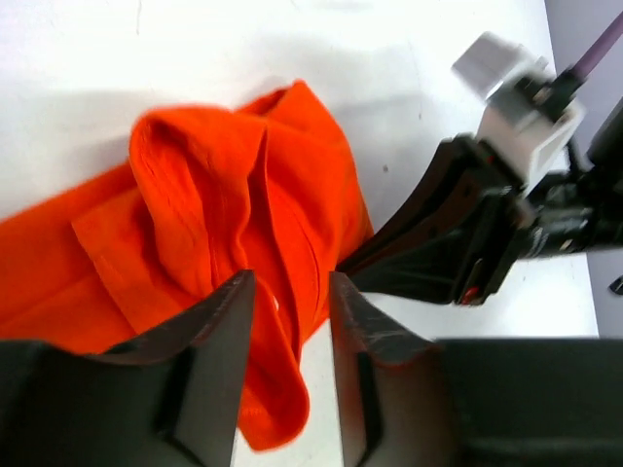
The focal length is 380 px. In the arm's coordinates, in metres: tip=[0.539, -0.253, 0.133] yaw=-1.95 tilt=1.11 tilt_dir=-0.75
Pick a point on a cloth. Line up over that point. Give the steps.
Cloth: pixel (224, 192)
Where the gripper would land: (195, 278)
Offset right in the picture ~ -0.006 m, after correcting for the viewing angle (in raw pixels, the point is right of the landing spot)
Offset up in the picture ~ 0.044 m
Picture right, in the arm's axes = (cos(yaw), sin(yaw)) = (cos(-1.95), sin(-1.95)) = (-0.370, -0.929)
Picture up, in the arm's axes = (-sin(yaw), cos(yaw)) = (0.929, -0.370)
Move = offset right * picture right + offset up * picture up = -0.006 * (-0.370, -0.929) + 0.044 * (0.929, -0.370) = (0.043, -0.011) m
New position = tip + move = (0.539, -0.253) + (0.043, -0.011) = (0.582, -0.264) m
Length of the move = sqrt(0.043**2 + (-0.011)**2) = 0.044 m
Lined up before the move (within 0.02 m)? 0.044 >= 0.02, so no
